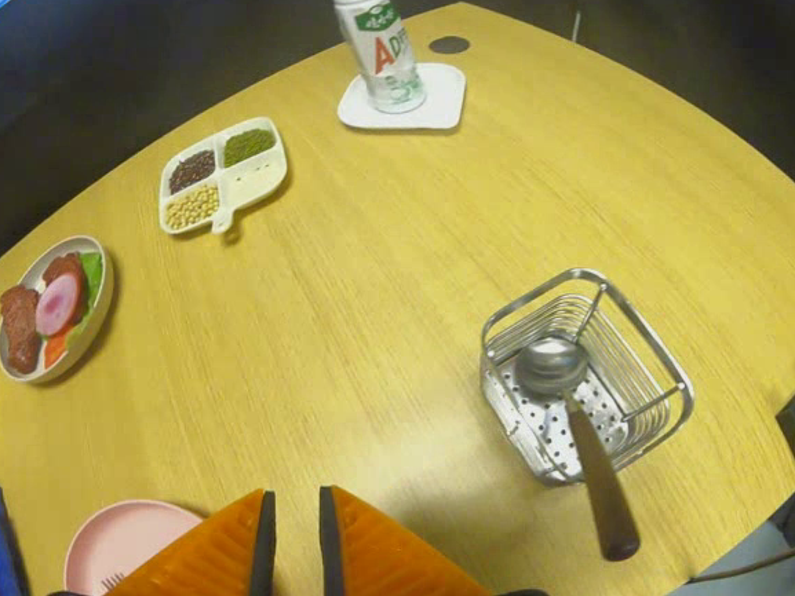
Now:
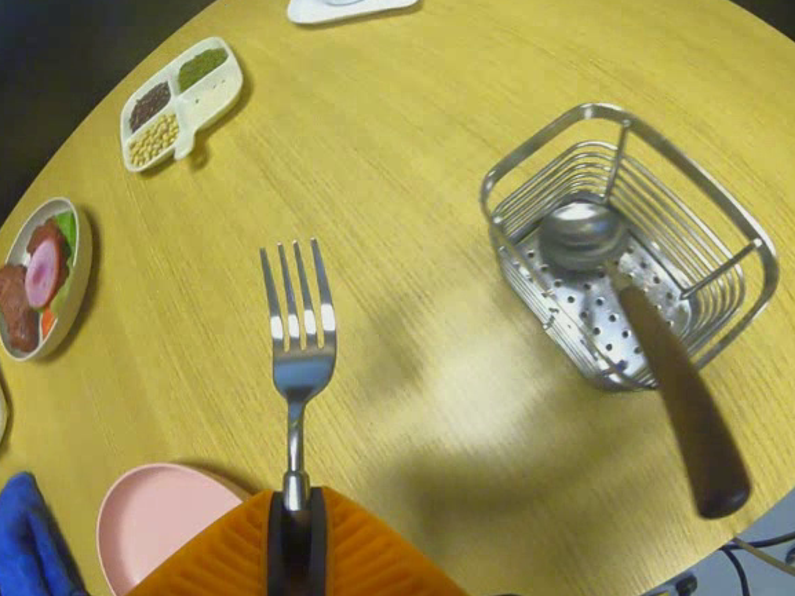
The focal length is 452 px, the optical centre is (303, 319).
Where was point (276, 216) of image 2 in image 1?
[295, 307]
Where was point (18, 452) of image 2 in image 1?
out of view
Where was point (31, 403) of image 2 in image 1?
[14, 422]
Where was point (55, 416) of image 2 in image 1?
[39, 439]
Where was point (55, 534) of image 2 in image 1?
[13, 547]
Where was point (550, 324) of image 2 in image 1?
[513, 431]
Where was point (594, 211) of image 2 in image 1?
[565, 347]
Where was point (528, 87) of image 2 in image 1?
[533, 227]
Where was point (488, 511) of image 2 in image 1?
hidden
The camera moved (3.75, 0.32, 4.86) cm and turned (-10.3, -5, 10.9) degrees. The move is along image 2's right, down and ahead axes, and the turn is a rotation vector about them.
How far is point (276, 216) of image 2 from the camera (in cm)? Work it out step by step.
Match in image 1: (295, 307)
Lens distortion: too large to triangulate
Estimated depth ~ 32.2 cm
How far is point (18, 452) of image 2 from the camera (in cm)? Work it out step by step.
Match in image 1: out of view, so can't triangulate
Estimated depth ~ 45.1 cm
